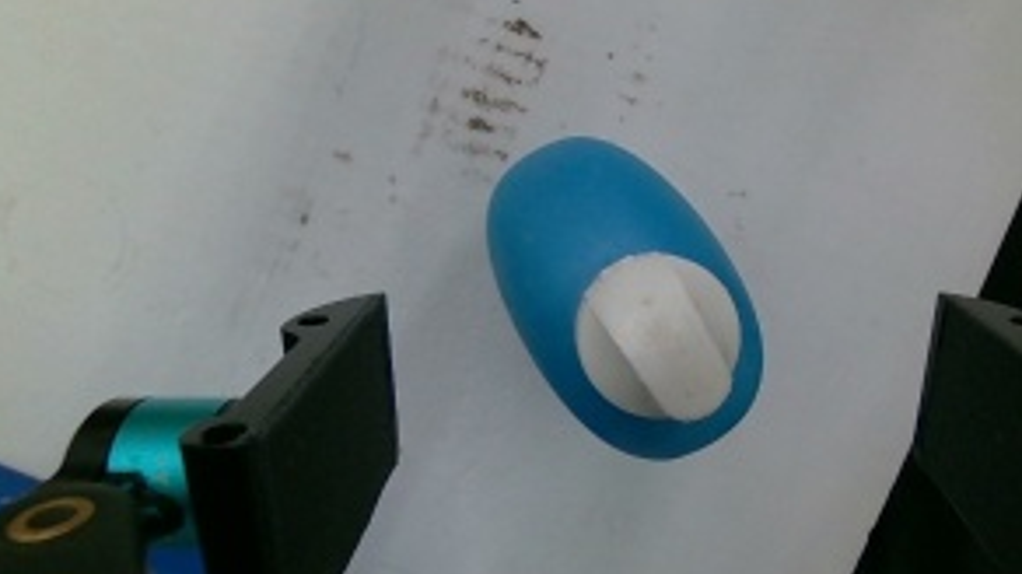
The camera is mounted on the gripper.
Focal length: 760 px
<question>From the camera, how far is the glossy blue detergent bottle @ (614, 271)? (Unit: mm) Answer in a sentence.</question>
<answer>The glossy blue detergent bottle @ (614, 271) appears at a camera distance of 155 millimetres.</answer>
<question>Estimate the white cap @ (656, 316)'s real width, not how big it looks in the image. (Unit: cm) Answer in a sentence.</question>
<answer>To fit around the white cap @ (656, 316), the fingers should spread 3.2 centimetres.</answer>
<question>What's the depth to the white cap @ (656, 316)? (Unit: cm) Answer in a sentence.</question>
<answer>The range from the camera to the white cap @ (656, 316) is 14.5 centimetres.</answer>
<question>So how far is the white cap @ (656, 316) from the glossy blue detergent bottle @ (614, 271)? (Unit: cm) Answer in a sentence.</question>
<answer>The segment joining the white cap @ (656, 316) and the glossy blue detergent bottle @ (614, 271) has a length of 1.6 centimetres.</answer>
